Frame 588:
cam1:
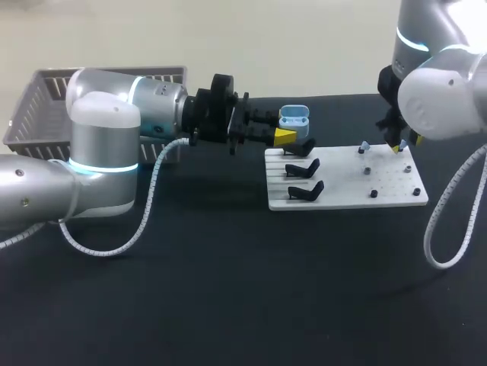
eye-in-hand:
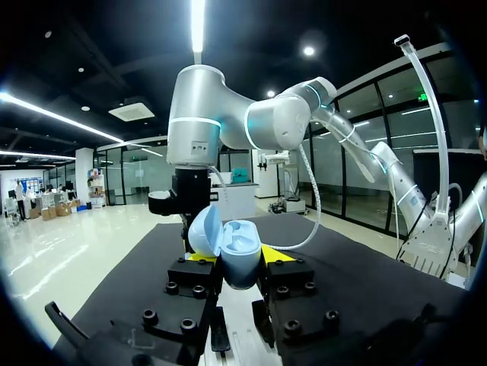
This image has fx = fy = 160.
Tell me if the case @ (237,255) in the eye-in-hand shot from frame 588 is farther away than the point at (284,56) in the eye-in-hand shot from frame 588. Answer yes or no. No
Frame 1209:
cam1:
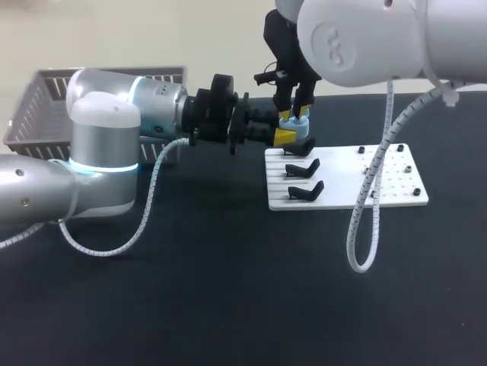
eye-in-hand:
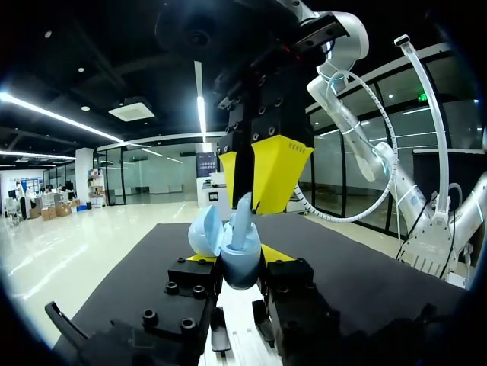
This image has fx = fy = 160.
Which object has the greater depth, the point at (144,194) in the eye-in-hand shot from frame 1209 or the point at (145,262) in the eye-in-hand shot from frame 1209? The point at (144,194) in the eye-in-hand shot from frame 1209
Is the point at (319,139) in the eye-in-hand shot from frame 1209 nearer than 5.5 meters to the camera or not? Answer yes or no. Yes
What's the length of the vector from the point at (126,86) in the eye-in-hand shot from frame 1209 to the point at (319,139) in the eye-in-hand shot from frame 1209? About 4.31 meters
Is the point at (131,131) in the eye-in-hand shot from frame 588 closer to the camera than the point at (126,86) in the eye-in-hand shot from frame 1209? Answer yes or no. No
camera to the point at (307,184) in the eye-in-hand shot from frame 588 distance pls About 3.73 meters
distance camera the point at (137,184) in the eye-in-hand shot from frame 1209 About 4.53 meters
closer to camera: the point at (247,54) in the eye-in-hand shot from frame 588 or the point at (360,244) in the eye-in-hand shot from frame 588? The point at (360,244) in the eye-in-hand shot from frame 588
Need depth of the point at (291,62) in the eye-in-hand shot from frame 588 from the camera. About 2.08 meters
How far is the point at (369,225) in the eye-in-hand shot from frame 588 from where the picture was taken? About 1.86 meters
